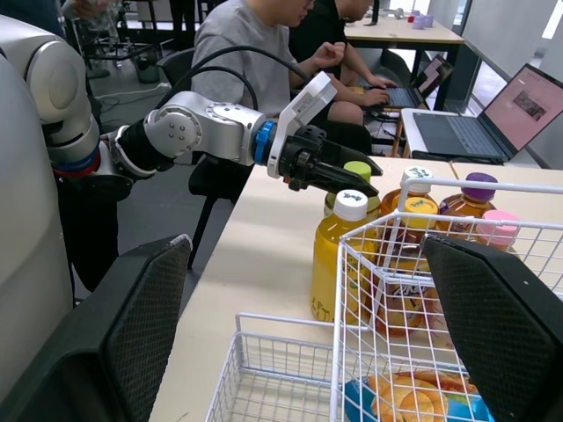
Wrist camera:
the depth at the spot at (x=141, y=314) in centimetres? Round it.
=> 7 centimetres.
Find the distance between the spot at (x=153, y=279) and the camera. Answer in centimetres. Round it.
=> 7 centimetres.
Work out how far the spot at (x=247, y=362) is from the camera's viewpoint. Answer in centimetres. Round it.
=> 34 centimetres.
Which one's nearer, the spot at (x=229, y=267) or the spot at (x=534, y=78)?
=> The spot at (x=229, y=267).
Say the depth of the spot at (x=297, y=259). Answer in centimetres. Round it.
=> 46 centimetres.
